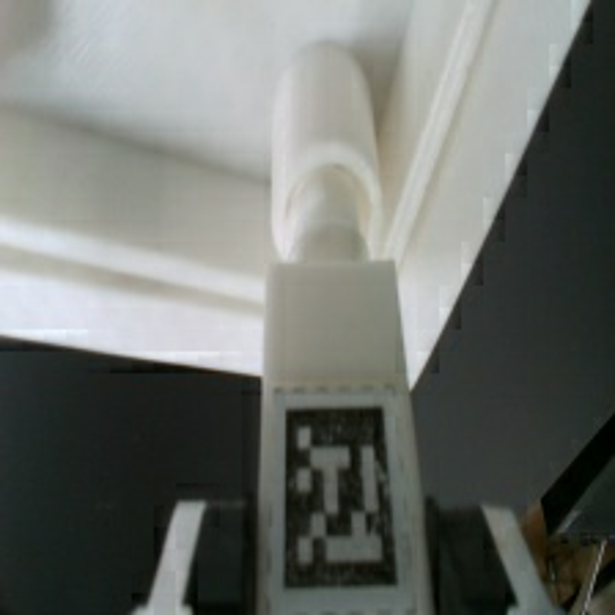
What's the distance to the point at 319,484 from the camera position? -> 7 centimetres
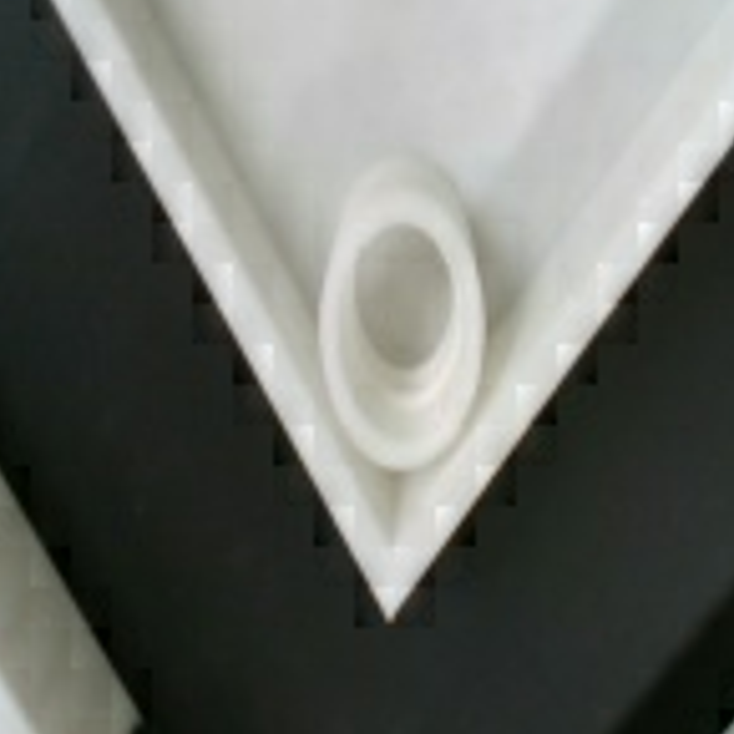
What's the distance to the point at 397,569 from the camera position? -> 16 centimetres
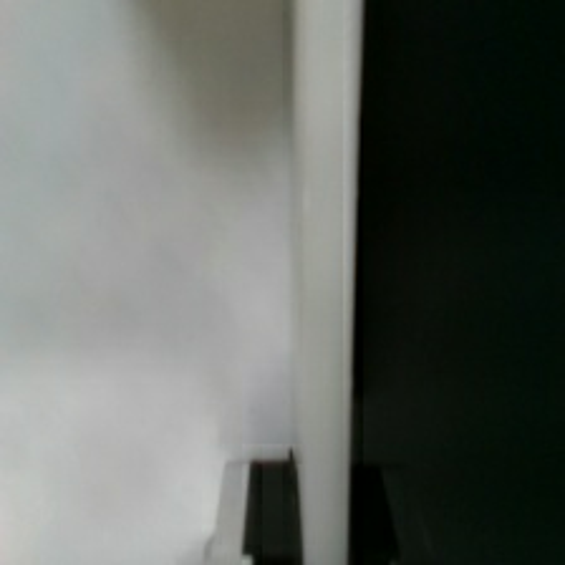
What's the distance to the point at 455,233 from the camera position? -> 10 centimetres
